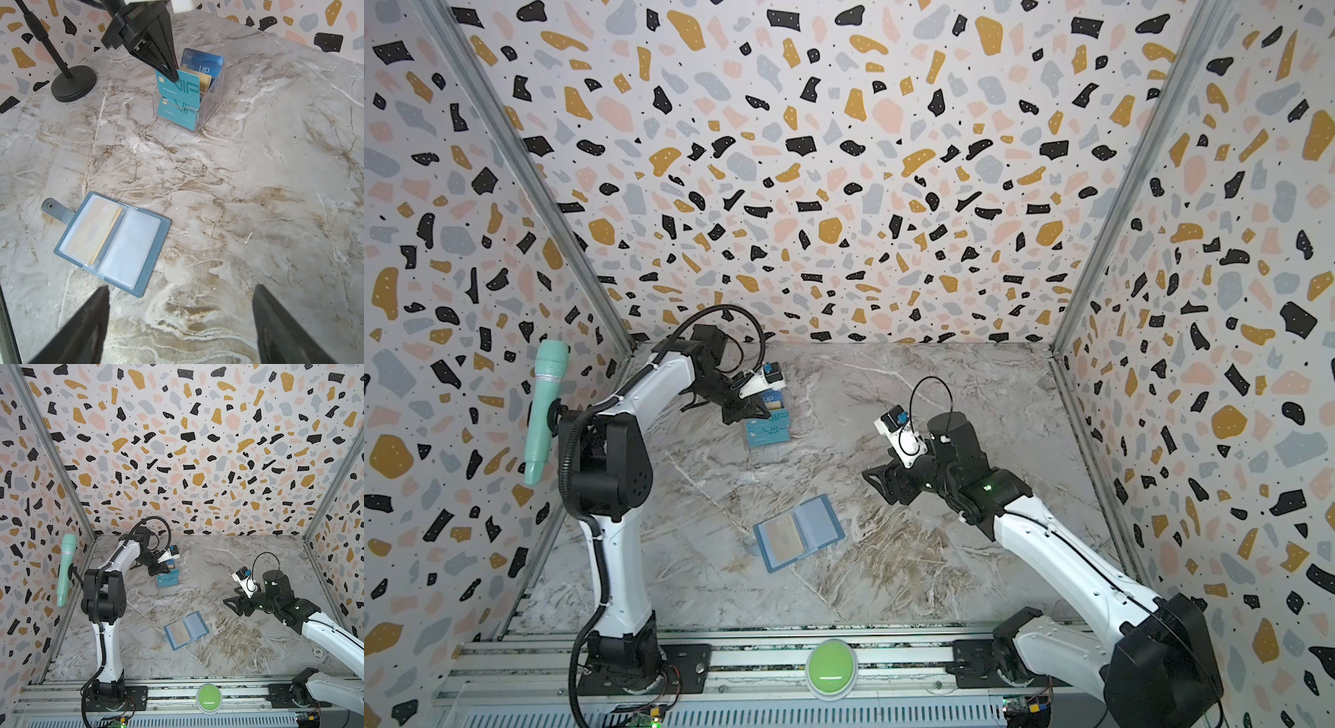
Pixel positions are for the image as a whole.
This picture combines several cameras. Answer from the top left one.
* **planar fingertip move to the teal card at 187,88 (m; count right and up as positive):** (0.015, 0.062)
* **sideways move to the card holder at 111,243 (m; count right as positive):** -0.098
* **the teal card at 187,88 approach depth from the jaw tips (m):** 0.301
